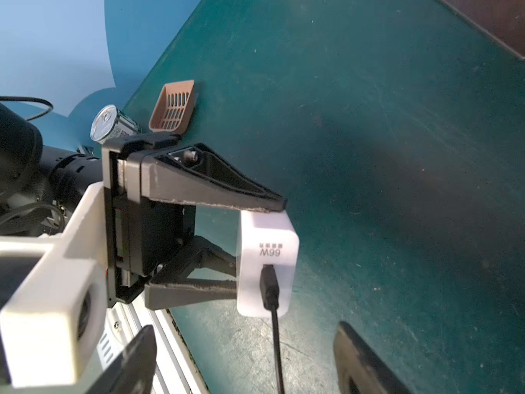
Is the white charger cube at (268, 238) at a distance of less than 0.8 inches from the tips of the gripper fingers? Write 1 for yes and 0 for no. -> 0
